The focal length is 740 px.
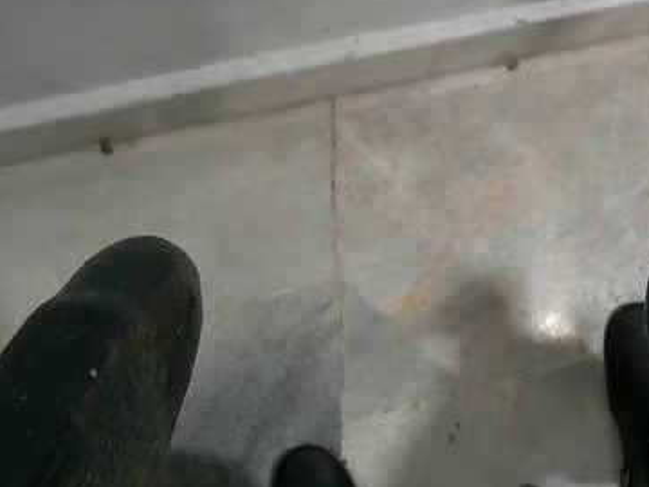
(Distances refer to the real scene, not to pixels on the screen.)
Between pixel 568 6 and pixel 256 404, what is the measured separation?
438mm

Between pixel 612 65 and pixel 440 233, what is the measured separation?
24.0 cm

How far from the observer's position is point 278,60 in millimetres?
600

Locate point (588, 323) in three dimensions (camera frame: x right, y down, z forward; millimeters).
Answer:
(242, 74, 656)

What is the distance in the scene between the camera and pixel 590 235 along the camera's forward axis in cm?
66.9

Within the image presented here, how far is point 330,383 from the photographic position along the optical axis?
0.654 m

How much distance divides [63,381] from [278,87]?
587mm

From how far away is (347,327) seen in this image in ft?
2.167

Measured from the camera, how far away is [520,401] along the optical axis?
64.6 cm

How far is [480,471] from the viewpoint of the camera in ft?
2.092

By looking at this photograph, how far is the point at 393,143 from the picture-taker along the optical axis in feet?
2.239

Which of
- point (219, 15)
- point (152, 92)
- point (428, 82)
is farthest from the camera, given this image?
point (428, 82)

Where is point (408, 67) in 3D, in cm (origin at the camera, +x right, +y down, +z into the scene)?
(7.7, -15.8, 65.3)

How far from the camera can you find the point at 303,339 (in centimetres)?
66.0

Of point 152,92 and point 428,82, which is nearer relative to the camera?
point 152,92

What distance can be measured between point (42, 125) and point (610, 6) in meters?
0.491

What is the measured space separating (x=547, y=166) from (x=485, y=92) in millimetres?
92

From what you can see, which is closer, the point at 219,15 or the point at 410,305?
the point at 219,15

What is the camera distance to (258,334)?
661 mm

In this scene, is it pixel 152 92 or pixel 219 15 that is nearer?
pixel 219 15

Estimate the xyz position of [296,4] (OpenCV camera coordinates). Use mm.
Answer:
(-19, -170, 520)

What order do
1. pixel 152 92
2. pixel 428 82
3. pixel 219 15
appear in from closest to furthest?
pixel 219 15 → pixel 152 92 → pixel 428 82

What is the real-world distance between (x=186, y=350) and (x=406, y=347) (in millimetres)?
570
